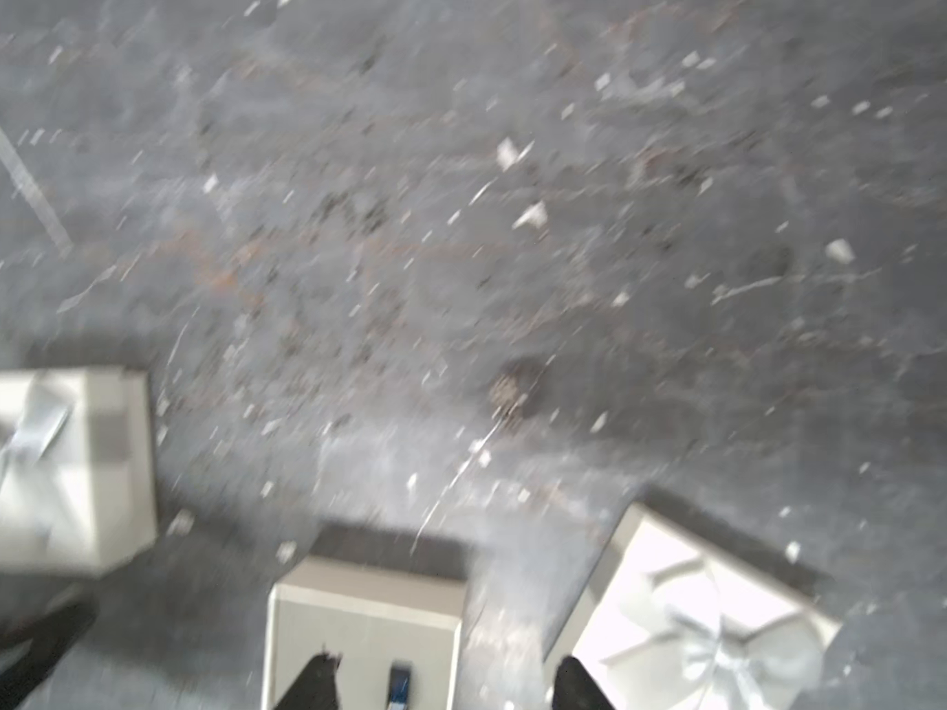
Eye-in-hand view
Were the box at (41, 441) exchanged with an item placed at the very middle of the picture, in which direction, left or right, would the item be carried? Answer: left
Would pulling the grey bow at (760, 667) to the left bring it closer to the centre of the photo? Answer: yes
